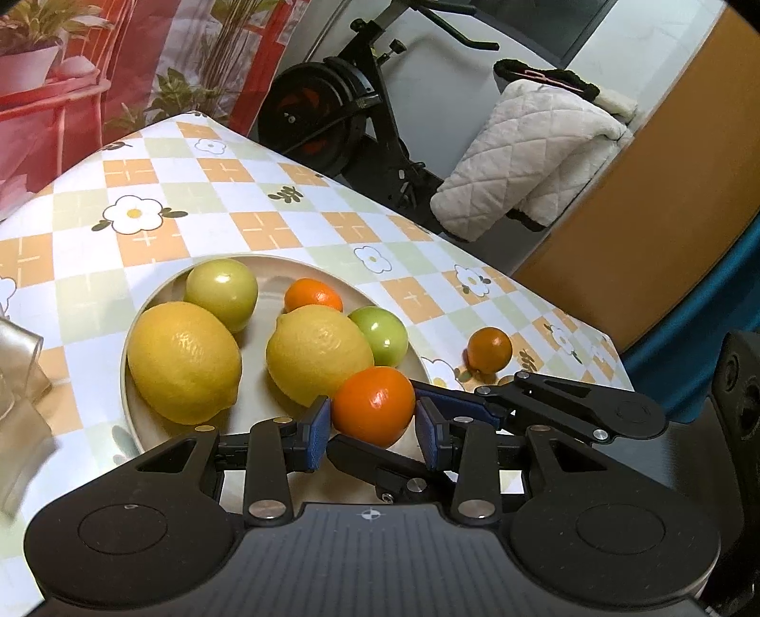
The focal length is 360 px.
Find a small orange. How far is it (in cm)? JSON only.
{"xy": [304, 292], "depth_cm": 23.5}
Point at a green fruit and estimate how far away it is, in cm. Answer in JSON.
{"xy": [220, 285], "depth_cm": 18.8}
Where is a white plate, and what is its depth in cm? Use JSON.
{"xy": [260, 399], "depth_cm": 20.0}
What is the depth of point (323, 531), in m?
0.055
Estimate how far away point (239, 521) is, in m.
0.058
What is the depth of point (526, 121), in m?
0.686
